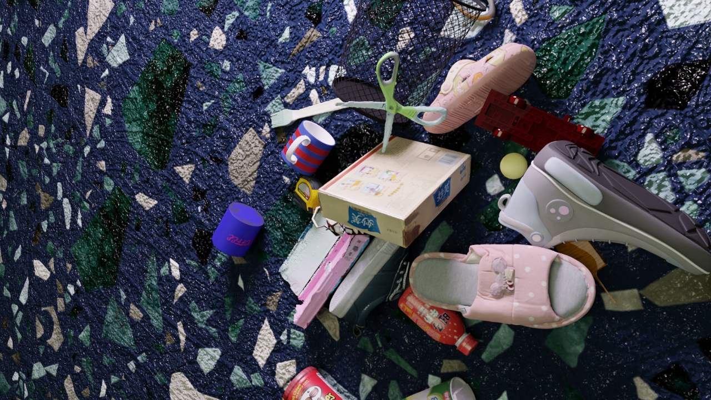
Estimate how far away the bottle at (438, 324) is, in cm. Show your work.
Edge pixels: (399, 300), (477, 344)
Actual size parallel to the image plane ~ 14.7 cm
Size in pixels = sqrt((477 - 399)**2 + (344 - 300)**2) = 90 px
Focal length ~ 510 px
Depth = focal length * actual size / size in pixels = 510 * 14.7 / 90 = 83.3 cm
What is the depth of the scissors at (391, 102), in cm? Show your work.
Edge pixels: (380, 58), (442, 122)
Actual size parallel to the image plane ~ 13.4 cm
Size in pixels = sqrt((442 - 380)**2 + (122 - 58)**2) = 89 px
Depth = focal length * actual size / size in pixels = 510 * 13.4 / 89 = 76.8 cm
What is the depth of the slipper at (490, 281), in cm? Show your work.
Edge pixels: (409, 269), (595, 295)
Actual size parallel to the image plane ~ 26.6 cm
Size in pixels = sqrt((595 - 409)**2 + (295 - 269)**2) = 188 px
Depth = focal length * actual size / size in pixels = 510 * 26.6 / 188 = 72.2 cm
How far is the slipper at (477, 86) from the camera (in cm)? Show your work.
Edge pixels: (424, 127), (535, 55)
Actual size parallel to the image plane ~ 20.5 cm
Size in pixels = sqrt((535 - 424)**2 + (127 - 55)**2) = 132 px
Depth = focal length * actual size / size in pixels = 510 * 20.5 / 132 = 79.2 cm
